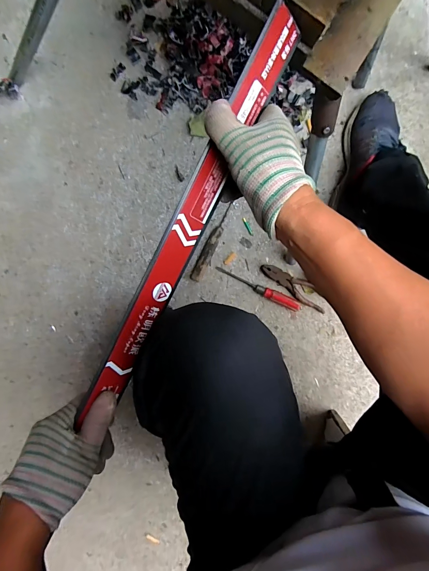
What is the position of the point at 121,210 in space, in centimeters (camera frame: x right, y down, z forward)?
(-19.9, -16.1, 66.7)

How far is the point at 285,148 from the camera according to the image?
27.9 centimetres

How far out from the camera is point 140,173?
661 mm

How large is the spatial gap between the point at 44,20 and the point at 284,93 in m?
0.437

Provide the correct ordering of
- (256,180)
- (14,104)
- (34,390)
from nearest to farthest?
(256,180)
(14,104)
(34,390)

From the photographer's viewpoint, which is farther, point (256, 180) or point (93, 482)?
point (93, 482)

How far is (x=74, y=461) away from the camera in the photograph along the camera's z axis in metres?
0.310

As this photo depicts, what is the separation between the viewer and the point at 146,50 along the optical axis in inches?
24.82

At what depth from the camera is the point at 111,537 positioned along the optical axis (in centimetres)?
75.8

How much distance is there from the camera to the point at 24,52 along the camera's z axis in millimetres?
527

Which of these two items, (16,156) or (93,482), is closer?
(16,156)

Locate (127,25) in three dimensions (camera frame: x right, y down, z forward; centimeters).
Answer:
(-17.3, -52.2, 62.3)

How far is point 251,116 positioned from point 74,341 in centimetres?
59.7

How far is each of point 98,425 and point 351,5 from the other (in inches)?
21.05

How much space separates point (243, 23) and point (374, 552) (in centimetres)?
50.1

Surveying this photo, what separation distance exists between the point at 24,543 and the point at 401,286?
0.393 m

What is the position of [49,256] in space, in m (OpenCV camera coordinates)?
(-0.351, -0.061, 0.663)

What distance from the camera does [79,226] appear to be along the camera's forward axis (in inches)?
26.01

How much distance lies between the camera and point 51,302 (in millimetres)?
673

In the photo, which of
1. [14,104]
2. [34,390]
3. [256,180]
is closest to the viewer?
[256,180]

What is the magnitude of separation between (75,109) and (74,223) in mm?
228

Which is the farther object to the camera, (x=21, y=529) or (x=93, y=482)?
(x=93, y=482)

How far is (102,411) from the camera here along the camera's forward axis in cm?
33.0
